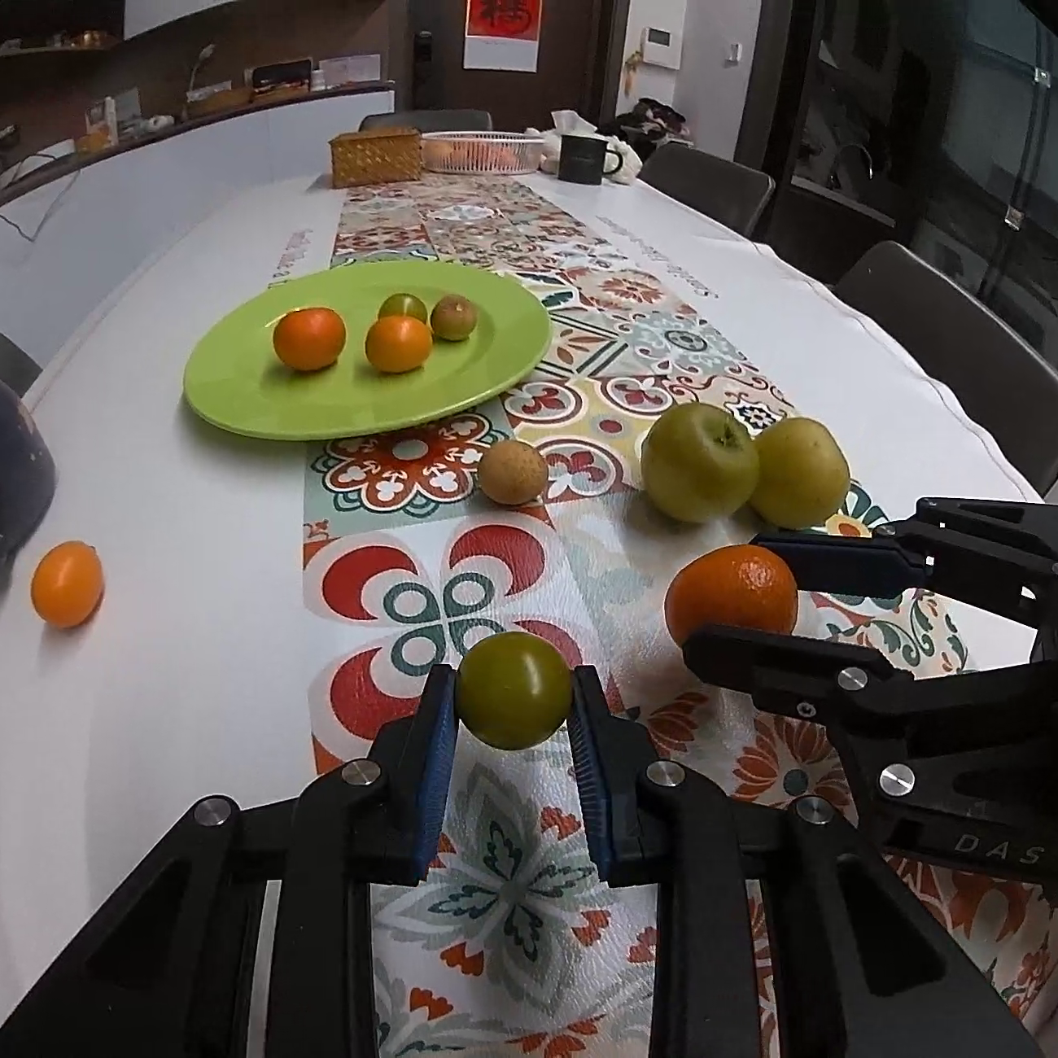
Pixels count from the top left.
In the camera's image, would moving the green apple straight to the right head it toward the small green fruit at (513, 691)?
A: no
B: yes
A
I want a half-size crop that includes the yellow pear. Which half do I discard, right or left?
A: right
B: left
B
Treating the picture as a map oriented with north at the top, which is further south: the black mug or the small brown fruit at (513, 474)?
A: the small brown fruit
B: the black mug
A
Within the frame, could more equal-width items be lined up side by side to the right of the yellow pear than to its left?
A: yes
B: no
B
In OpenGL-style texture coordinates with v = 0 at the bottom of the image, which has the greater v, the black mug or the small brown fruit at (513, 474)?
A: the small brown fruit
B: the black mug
B
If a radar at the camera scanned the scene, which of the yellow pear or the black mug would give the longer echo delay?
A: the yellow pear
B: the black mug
B
